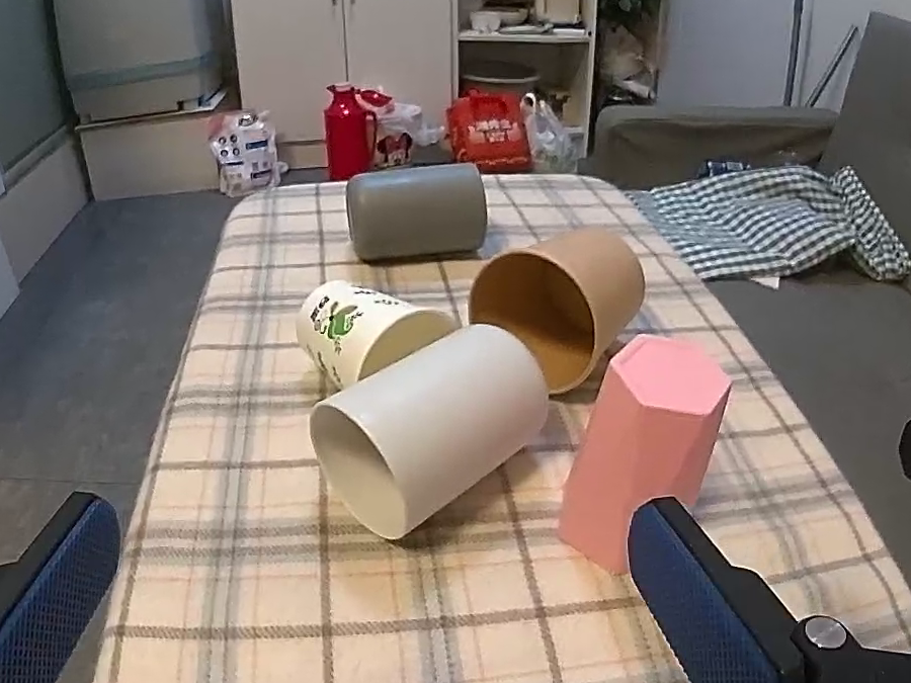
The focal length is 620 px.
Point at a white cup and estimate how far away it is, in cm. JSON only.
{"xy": [420, 432], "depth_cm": 25.9}
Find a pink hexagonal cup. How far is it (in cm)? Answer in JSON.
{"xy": [661, 400], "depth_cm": 21.9}
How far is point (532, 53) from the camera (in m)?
2.049
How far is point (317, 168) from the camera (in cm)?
207.6
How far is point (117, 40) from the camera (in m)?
1.718
